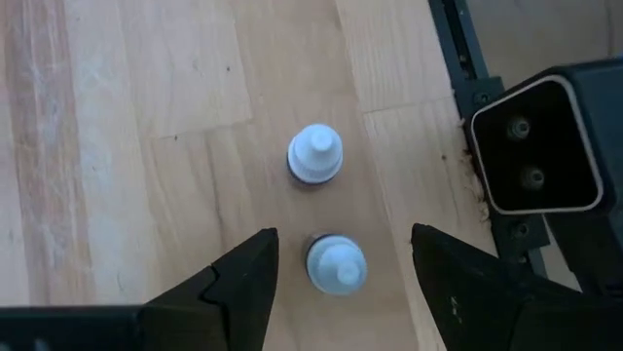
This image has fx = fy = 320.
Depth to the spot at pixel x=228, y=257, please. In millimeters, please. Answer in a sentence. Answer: Measured from the camera, the spot at pixel x=228, y=257 is 79 mm away.
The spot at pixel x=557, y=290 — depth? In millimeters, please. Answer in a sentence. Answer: From the viewpoint of this photo, the spot at pixel x=557, y=290 is 61 mm away.
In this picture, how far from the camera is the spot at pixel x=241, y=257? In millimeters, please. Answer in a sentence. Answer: The spot at pixel x=241, y=257 has a depth from the camera of 79 mm.
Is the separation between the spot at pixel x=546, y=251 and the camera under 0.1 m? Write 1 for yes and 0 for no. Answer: 0
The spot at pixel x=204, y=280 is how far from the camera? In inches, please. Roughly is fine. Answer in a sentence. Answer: Measured from the camera, the spot at pixel x=204, y=280 is 3 in away.
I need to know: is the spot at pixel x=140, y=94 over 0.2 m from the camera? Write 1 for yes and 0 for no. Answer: 0
